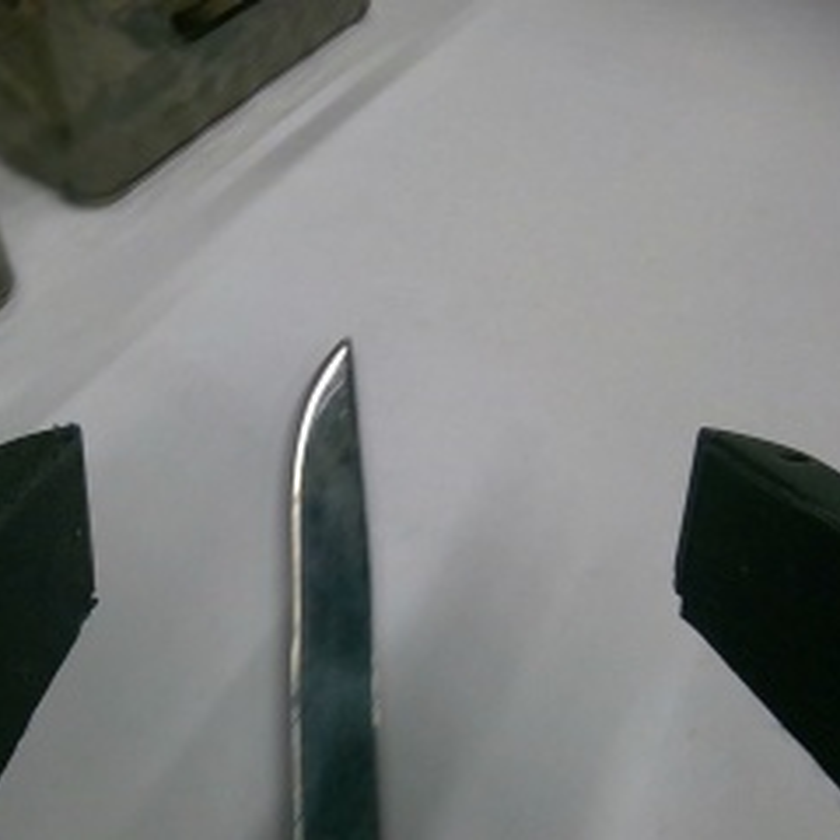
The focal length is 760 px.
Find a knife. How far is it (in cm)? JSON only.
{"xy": [330, 614], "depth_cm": 14.5}
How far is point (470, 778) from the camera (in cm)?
13.1
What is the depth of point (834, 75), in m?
0.280
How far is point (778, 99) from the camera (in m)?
0.268
